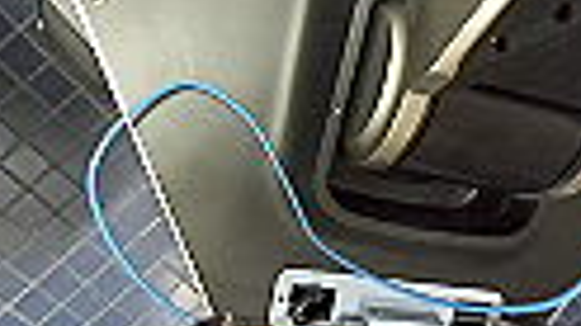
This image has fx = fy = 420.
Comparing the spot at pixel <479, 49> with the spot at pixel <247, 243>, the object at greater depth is the spot at pixel <247, 243>.
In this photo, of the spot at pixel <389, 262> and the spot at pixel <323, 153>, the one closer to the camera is the spot at pixel <323, 153>.
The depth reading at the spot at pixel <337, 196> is 37.3 cm.
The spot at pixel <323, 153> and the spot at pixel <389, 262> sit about 12.7 cm from each other.
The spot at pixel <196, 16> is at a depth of 31.7 cm.
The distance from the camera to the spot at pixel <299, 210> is 34.2 cm.
